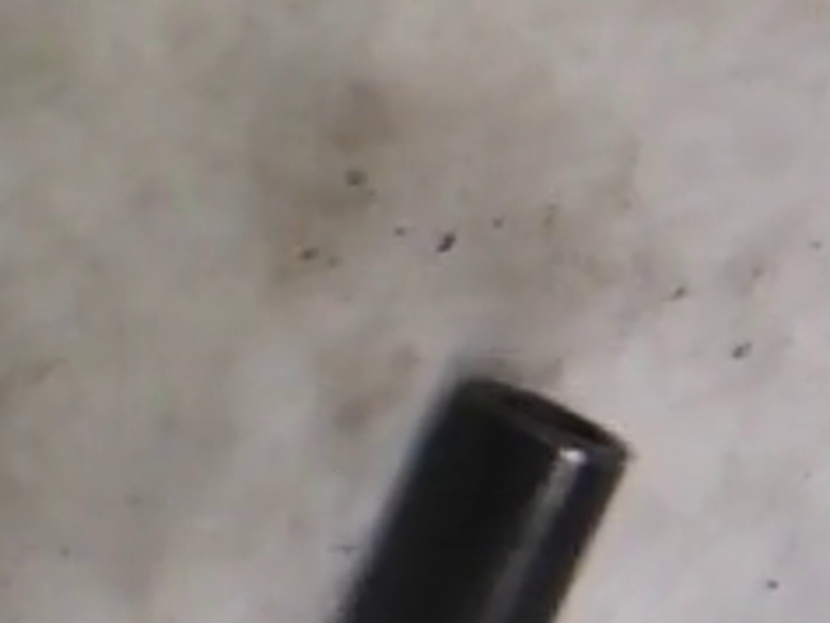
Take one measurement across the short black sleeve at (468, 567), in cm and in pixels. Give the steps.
Actual size ≈ 1.9 cm
Opposite edges: (379, 524), (555, 609)
Apparent size = sqrt((555 - 379)^2 + (609 - 524)^2) = 195 px
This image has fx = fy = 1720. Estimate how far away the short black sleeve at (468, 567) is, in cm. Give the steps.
Depth = focal length * actual size / apparent size = 1720 * 1.9 / 195 = 16.8 cm
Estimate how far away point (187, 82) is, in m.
0.136
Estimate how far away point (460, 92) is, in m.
0.155
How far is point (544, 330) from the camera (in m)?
0.176
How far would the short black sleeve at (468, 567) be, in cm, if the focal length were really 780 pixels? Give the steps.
Depth = focal length * actual size / apparent size = 780 * 1.9 / 195 = 7.6 cm
